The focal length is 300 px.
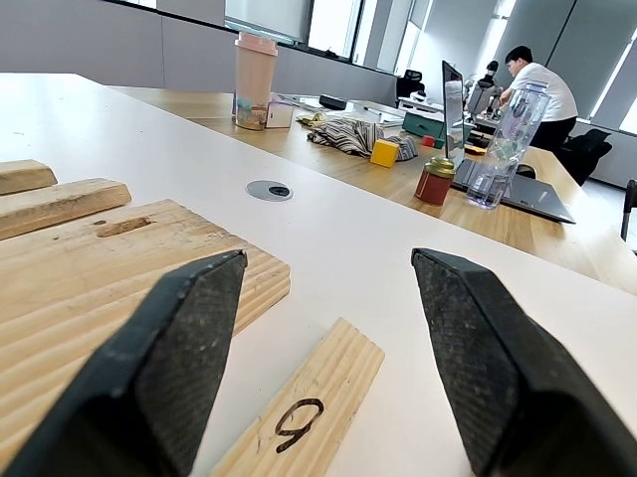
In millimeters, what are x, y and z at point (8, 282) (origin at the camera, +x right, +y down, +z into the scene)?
(-162, 17, 154)

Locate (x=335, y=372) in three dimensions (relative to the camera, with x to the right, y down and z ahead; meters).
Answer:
(0.006, 0.063, 0.154)

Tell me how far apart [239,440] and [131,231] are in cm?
16.0

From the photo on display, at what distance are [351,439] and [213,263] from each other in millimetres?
122

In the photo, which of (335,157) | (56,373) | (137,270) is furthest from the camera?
(335,157)

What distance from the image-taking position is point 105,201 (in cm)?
27.2

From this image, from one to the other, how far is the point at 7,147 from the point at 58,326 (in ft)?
1.197

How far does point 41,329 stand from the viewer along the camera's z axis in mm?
136

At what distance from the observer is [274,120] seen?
0.733 metres

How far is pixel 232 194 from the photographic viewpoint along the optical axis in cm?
36.1

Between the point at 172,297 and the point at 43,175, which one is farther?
the point at 43,175

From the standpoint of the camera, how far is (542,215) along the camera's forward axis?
547 mm

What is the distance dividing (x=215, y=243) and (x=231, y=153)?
31.8 centimetres

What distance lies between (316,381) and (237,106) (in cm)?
67.0

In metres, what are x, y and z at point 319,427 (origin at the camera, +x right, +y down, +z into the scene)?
(-0.002, 0.076, 0.128)

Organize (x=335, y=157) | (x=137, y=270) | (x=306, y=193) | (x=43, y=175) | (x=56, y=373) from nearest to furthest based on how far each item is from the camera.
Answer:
1. (x=56, y=373)
2. (x=137, y=270)
3. (x=43, y=175)
4. (x=306, y=193)
5. (x=335, y=157)

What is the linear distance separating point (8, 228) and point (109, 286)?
12.8 cm

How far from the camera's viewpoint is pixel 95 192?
264 millimetres

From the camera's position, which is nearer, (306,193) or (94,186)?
(94,186)

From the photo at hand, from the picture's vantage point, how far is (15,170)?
251 mm

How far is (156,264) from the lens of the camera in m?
0.184

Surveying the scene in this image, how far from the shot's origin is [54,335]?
0.135 metres

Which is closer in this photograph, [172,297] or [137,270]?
[172,297]
